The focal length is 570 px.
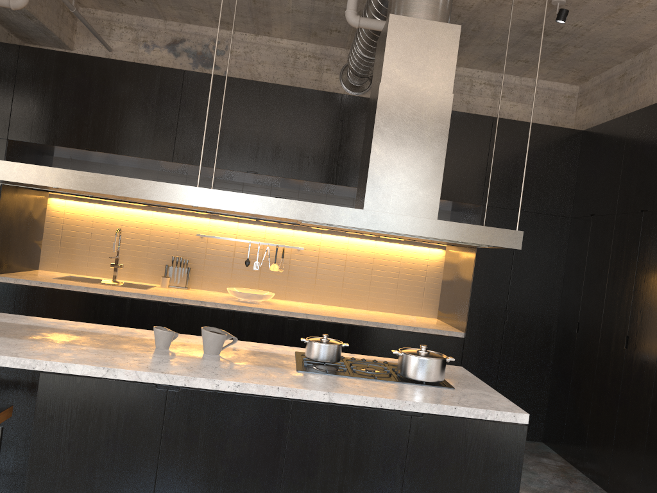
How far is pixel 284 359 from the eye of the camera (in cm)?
310

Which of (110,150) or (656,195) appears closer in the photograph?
(656,195)

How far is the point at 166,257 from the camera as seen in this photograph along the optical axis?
617 centimetres

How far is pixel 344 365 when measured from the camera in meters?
3.10

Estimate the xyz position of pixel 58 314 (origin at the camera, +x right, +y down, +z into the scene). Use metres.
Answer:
(-2.42, 0.61, 5.11)

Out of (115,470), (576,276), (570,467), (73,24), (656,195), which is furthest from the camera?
(73,24)

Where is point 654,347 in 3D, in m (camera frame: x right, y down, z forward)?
(2.31, 0.72, 4.04)

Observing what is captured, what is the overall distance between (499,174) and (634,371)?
2102 millimetres

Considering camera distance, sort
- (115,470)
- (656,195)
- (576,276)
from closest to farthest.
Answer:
(115,470) → (656,195) → (576,276)

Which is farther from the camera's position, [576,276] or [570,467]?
[576,276]

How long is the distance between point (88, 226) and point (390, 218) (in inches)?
174

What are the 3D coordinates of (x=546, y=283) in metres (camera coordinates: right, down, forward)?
(2.09, 0.35, 5.45)

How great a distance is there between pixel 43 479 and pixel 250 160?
3350 mm

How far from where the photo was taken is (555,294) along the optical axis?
5.46m

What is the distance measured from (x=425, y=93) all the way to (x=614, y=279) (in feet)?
9.09

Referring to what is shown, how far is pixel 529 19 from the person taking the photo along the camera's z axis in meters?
4.98

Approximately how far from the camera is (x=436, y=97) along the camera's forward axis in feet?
9.35

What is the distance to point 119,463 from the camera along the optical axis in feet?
8.08

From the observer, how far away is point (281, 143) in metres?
5.25

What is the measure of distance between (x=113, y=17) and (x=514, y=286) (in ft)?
16.5

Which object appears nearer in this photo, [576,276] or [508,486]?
[508,486]

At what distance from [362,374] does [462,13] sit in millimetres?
3569

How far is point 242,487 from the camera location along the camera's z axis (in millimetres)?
2505
